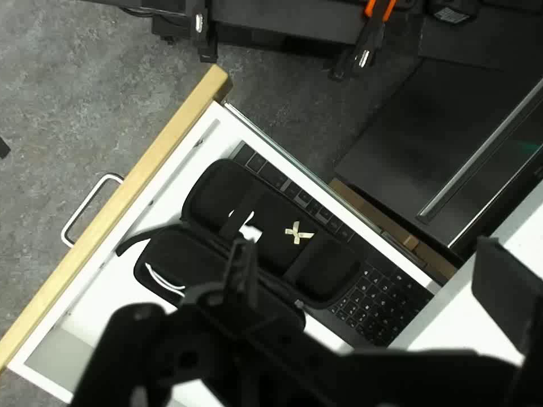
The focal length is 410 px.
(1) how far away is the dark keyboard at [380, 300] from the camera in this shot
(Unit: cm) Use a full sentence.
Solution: Measured from the camera, the dark keyboard at [380, 300] is 57.7 cm away.
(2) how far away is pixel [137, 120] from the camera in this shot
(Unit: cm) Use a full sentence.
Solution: Measured from the camera, pixel [137, 120] is 122.8 cm away.
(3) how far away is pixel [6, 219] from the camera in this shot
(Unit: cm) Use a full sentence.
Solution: Measured from the camera, pixel [6, 219] is 125.8 cm away.
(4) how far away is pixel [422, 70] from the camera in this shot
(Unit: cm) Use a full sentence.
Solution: Measured from the camera, pixel [422, 70] is 112.5 cm away.
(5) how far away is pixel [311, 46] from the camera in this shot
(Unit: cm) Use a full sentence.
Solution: Measured from the camera, pixel [311, 46] is 115.0 cm away.
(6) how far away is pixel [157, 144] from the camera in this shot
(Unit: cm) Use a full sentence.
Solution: Measured from the camera, pixel [157, 144] is 42.8 cm away.
